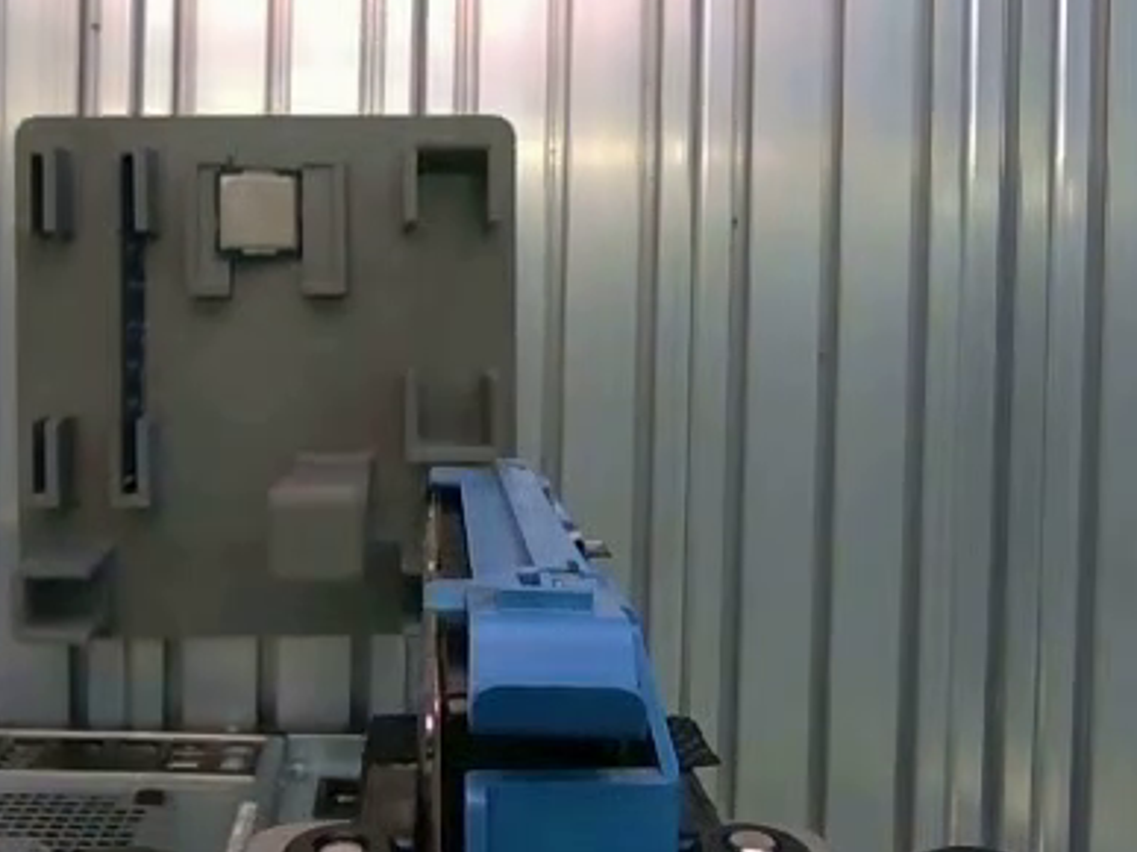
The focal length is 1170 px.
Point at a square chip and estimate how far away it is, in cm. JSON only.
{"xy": [254, 210], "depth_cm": 47.7}
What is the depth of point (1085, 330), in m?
0.509
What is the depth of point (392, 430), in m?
0.487
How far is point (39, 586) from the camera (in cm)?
46.0
